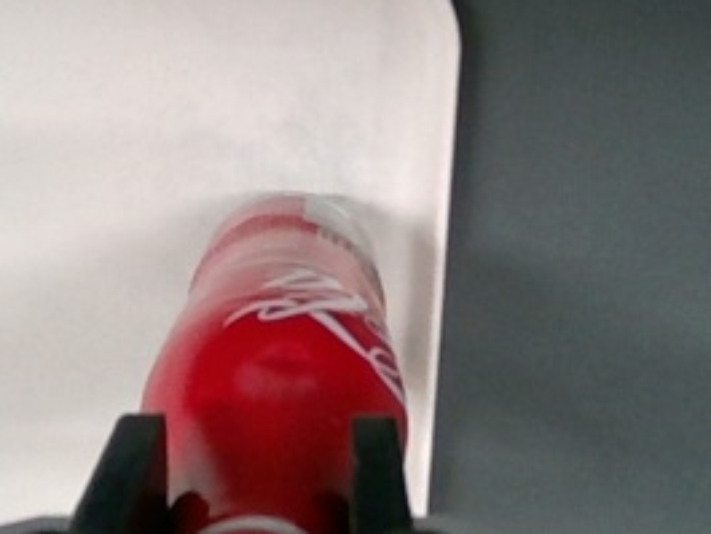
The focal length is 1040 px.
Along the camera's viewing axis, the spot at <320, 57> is 30.6 cm out.
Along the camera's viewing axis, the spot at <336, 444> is 15.9 cm out.
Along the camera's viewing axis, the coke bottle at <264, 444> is 15.4 cm out.
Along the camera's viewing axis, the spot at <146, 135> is 31.2 cm out.
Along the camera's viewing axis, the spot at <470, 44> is 30.5 cm out.
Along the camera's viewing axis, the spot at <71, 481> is 33.5 cm out.
